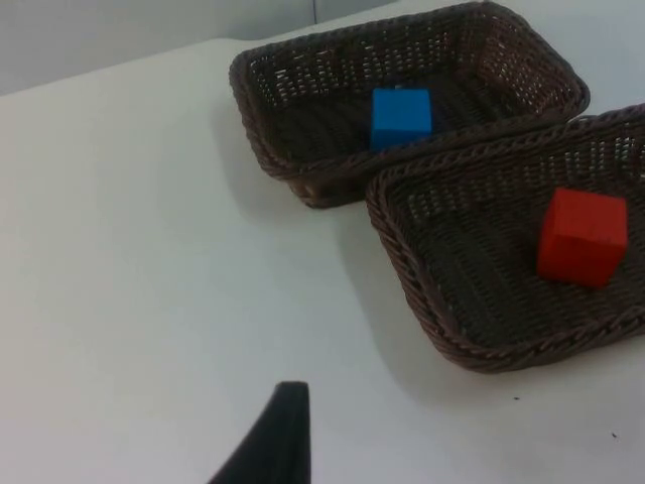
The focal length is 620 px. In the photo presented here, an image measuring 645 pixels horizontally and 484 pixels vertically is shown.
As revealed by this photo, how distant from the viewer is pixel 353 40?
61.3 centimetres

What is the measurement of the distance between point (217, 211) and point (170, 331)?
0.130 m

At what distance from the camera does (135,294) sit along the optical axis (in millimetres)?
501

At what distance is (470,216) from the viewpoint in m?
0.518

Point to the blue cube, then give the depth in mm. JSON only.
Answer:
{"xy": [401, 118], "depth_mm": 528}

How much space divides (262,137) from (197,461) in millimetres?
256

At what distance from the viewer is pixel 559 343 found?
39.6cm

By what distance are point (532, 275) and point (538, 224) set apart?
0.055 meters

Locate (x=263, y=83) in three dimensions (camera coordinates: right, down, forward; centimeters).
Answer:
(-6.2, -16.6, 60.4)

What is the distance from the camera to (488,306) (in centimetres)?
46.4

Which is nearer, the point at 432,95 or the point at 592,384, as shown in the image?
the point at 592,384

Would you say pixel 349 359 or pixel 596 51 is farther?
pixel 596 51

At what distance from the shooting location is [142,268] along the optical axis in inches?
20.39

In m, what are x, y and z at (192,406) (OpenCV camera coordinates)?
(-0.093, 0.107, 0.434)

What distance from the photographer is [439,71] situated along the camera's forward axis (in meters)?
0.650

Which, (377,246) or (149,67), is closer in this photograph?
(377,246)

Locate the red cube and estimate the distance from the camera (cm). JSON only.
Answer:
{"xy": [581, 237], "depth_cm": 43.7}

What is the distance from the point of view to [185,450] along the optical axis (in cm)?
41.4

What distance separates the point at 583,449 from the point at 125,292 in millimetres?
355
